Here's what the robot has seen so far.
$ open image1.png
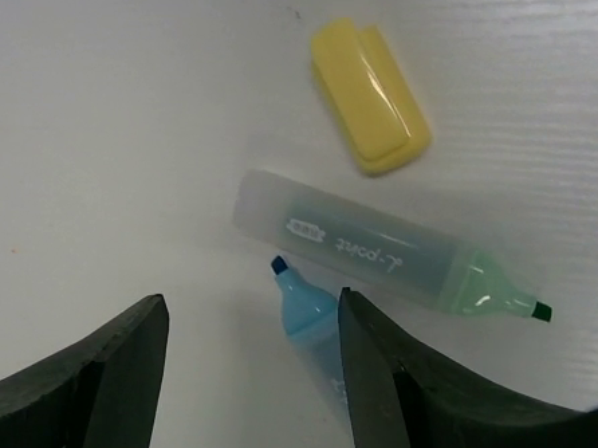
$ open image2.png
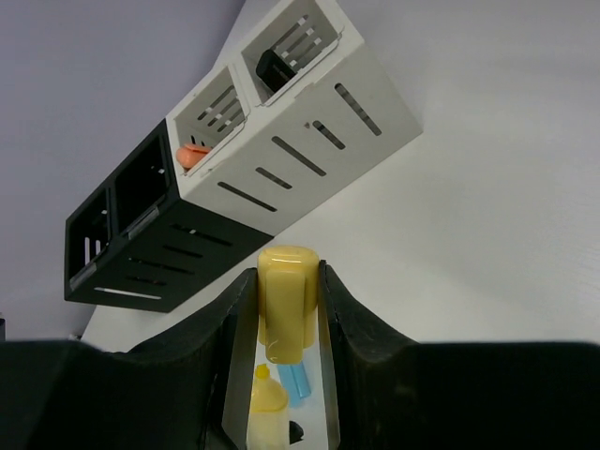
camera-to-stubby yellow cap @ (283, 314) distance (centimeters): 14.3
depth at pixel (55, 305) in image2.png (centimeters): 57.2
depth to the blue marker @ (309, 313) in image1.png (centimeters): 17.9
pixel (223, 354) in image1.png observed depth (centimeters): 20.8
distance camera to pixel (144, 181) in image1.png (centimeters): 20.6
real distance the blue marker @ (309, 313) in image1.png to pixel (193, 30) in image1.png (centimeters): 10.7
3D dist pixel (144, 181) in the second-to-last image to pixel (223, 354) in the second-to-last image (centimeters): 7.5
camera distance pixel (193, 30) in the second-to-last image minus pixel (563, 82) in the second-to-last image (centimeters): 3.4
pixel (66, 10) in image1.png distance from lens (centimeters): 20.3
